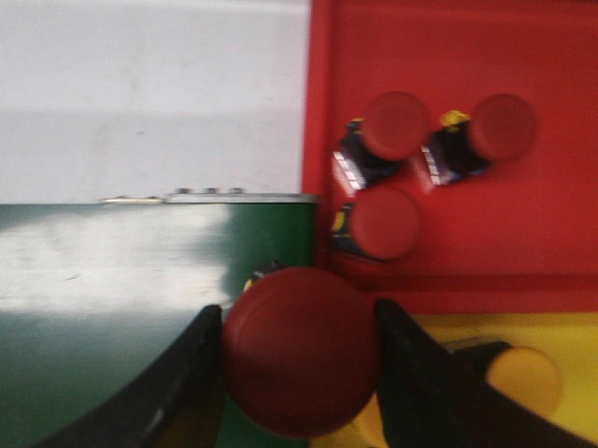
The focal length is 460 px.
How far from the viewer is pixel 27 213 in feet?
0.753

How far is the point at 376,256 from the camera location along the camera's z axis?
0.776ft

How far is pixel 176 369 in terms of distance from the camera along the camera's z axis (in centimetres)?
8.3

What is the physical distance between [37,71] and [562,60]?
0.373 m

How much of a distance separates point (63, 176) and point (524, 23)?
0.346m

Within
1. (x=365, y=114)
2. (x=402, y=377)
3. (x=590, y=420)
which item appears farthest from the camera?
(x=590, y=420)

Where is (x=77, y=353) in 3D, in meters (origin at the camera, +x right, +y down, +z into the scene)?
(-0.105, 0.067, 0.223)

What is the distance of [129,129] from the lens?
31.3 cm

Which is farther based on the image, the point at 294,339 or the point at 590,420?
the point at 590,420

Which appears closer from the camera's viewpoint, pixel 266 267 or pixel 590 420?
pixel 266 267

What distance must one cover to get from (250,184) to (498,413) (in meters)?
0.257

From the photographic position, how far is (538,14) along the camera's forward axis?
34.7 cm

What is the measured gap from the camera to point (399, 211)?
0.780ft

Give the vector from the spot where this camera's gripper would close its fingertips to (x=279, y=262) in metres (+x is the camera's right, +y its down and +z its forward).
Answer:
(-0.011, -0.006, 0.120)

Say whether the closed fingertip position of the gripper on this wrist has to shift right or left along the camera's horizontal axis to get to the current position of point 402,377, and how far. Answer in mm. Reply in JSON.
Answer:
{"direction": "right", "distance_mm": 18}

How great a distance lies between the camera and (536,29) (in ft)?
1.132

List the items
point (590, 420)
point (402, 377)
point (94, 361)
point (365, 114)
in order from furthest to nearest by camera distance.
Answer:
point (590, 420) > point (365, 114) > point (94, 361) > point (402, 377)

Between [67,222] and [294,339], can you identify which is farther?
[67,222]

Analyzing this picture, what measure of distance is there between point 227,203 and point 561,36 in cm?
28.6

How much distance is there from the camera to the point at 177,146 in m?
0.314

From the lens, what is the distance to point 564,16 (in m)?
0.348

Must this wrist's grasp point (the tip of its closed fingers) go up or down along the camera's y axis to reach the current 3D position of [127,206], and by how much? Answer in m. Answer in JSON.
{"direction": "up", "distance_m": 0.035}

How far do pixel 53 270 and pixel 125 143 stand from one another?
0.370 ft

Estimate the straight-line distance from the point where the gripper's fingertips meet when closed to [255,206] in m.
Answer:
0.131

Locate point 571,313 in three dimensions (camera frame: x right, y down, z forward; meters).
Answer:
(0.167, 0.061, 0.281)

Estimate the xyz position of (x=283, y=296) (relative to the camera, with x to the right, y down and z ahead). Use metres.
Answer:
(-0.003, 0.018, 0.101)

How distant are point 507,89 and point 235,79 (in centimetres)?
19.6
